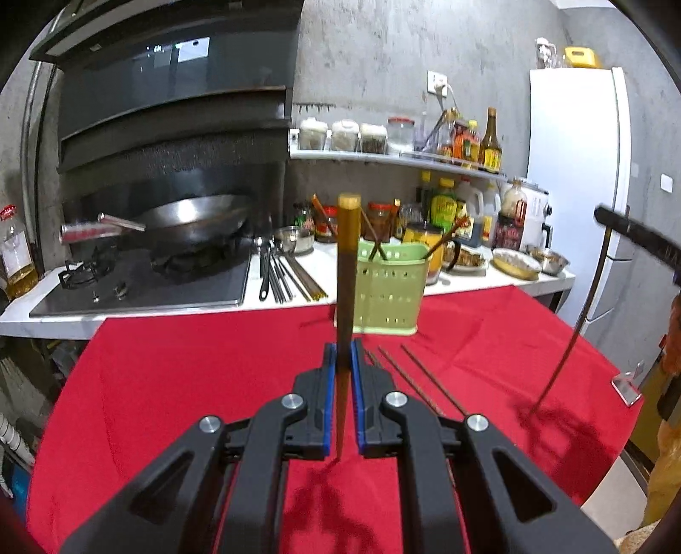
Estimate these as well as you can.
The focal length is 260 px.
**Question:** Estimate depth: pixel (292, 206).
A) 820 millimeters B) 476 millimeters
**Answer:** A)

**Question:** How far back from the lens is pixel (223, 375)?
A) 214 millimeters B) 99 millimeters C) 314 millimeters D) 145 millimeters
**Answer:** C)

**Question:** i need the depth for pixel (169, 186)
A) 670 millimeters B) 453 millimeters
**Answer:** A)

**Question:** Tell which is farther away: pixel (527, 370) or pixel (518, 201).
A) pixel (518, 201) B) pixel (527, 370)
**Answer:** A)

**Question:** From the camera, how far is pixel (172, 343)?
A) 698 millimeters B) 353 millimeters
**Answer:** B)

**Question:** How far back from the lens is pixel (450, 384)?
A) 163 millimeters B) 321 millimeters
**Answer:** B)

